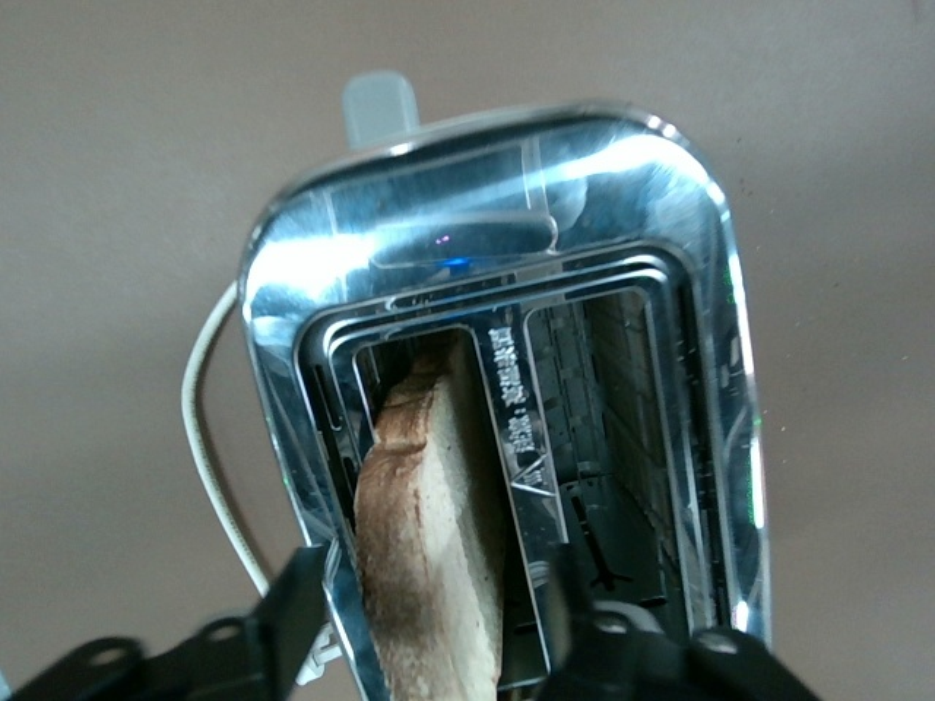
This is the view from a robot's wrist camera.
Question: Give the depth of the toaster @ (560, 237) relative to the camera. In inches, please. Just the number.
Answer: 6.2

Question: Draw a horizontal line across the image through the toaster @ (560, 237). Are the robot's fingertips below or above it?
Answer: below

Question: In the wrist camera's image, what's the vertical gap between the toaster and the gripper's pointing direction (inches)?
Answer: 3.8 up

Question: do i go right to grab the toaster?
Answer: yes

